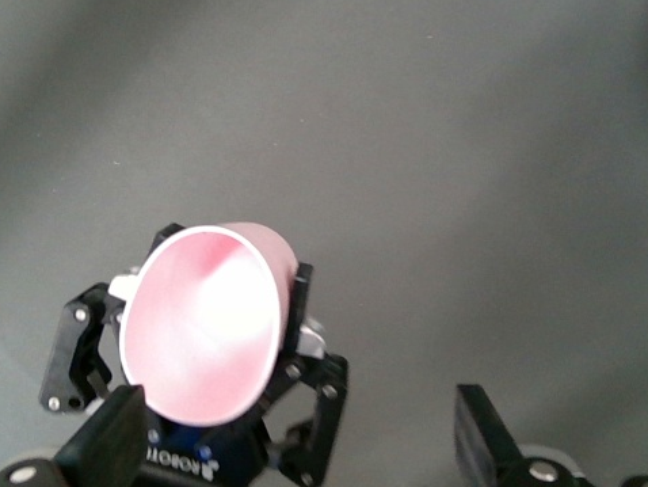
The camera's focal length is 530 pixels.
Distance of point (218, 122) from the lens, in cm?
60.4 centimetres.

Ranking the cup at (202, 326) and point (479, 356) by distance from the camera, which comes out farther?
Point (479, 356).

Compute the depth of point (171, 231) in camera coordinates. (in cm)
24.2 centimetres.

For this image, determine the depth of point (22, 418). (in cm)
85.5 centimetres.

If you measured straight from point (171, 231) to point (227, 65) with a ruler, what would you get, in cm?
38.9 centimetres.

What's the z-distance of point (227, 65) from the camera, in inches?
22.7 inches.

